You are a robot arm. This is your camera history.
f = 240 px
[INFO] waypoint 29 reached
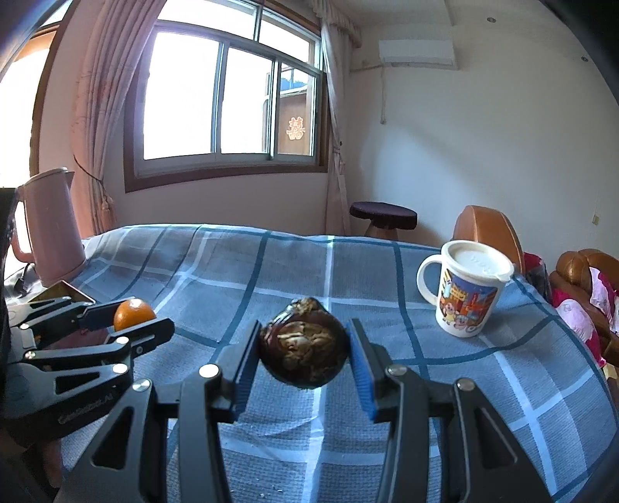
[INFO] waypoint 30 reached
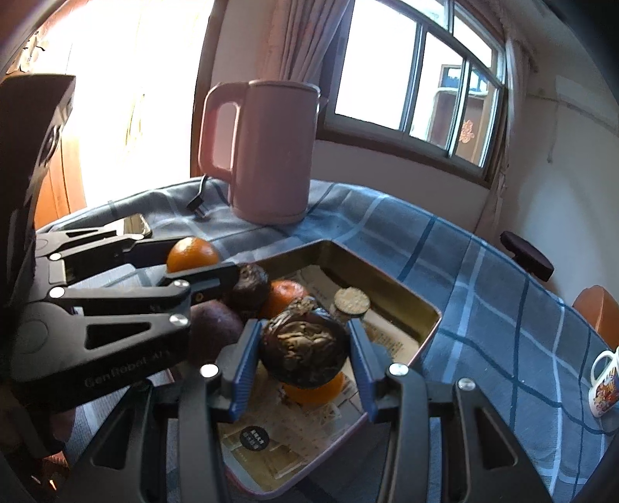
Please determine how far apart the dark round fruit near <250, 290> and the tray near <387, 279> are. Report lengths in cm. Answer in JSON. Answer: {"answer_cm": 12.8}
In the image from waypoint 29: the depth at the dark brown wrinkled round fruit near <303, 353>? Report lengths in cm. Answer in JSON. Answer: {"answer_cm": 9.5}
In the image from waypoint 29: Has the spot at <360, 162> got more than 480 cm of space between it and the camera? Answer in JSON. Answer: {"answer": false}
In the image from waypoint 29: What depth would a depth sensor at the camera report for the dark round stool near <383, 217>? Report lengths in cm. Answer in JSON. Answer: {"answer_cm": 183.7}
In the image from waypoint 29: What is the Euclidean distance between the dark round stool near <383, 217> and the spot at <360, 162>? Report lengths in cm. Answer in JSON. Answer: {"answer_cm": 86.2}
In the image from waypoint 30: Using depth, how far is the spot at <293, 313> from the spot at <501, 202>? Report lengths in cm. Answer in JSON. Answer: {"answer_cm": 250.1}
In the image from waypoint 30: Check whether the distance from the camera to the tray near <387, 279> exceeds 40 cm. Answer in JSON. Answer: {"answer": false}
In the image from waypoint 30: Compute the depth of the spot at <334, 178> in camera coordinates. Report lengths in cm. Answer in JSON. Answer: {"answer_cm": 117.8}
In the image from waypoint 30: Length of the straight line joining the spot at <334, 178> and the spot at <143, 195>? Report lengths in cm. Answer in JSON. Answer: {"answer_cm": 101.5}
